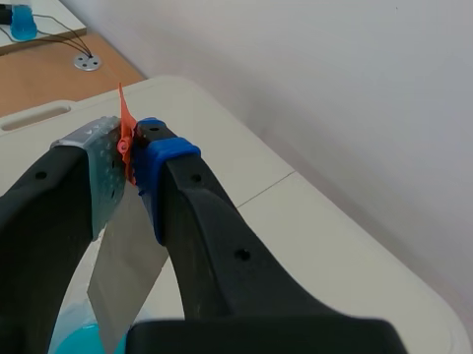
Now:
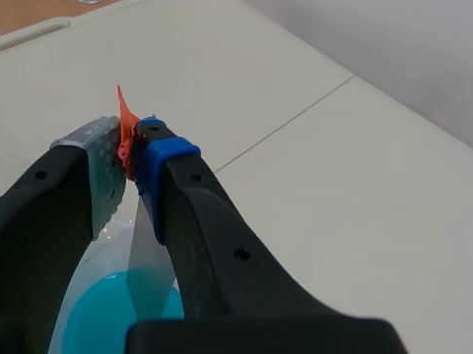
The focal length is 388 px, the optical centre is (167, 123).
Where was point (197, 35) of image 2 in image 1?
[173, 126]
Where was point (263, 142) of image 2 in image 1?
hidden
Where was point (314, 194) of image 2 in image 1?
hidden
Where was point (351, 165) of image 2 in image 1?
[281, 247]
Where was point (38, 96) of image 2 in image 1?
hidden
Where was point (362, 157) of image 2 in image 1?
[290, 241]
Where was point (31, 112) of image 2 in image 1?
hidden
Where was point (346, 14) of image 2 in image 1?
[298, 112]
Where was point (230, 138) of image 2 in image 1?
hidden
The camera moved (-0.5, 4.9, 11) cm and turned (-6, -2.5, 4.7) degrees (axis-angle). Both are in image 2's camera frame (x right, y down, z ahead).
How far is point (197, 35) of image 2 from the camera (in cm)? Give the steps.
Match in image 1: (173, 126)
Lens distortion: small
With the camera's turn undone = (173, 126) rotated by (6, 2.5, -4.7) degrees = (189, 84)
Shift in y = 84 - 35 = 49 px
Pixels from centre = 84 - 123 = -39 px
Depth = (focal length * move down - pixels from centre * move ahead) / shift = (388 * 4.9 - (-39) * 11) / 49 = (1901.2 - (-429)) / 49 = 2330.2 / 49 = 47.6 cm
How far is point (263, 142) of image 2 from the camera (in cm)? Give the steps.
Match in image 1: hidden, so can't triangulate
Depth ~ 36.6 cm
